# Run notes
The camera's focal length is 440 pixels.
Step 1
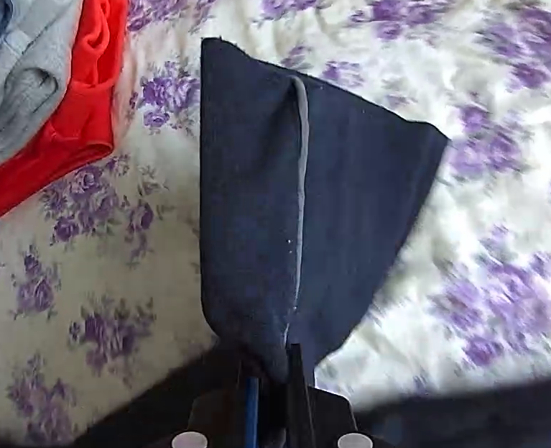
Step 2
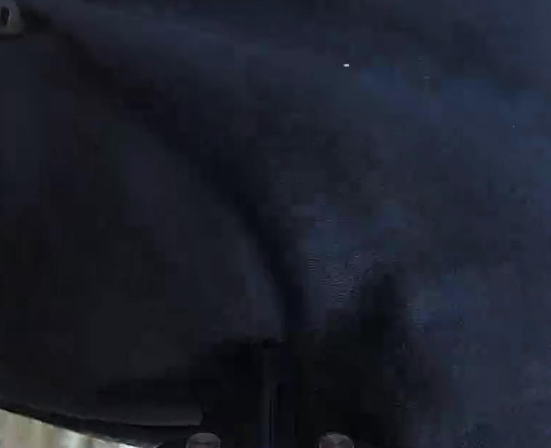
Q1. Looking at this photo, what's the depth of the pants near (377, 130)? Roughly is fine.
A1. approximately 11cm

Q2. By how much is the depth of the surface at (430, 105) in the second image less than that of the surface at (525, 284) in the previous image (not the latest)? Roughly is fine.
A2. 12cm

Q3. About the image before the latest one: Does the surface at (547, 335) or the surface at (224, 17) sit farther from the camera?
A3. the surface at (224, 17)

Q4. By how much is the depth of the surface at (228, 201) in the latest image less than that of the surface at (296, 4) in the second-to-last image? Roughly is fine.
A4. 18cm

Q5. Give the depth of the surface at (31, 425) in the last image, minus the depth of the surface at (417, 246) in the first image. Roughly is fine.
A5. -12cm

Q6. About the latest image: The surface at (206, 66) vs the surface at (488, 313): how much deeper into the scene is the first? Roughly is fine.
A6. approximately 3cm

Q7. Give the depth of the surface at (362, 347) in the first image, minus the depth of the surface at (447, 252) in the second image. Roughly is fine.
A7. 15cm

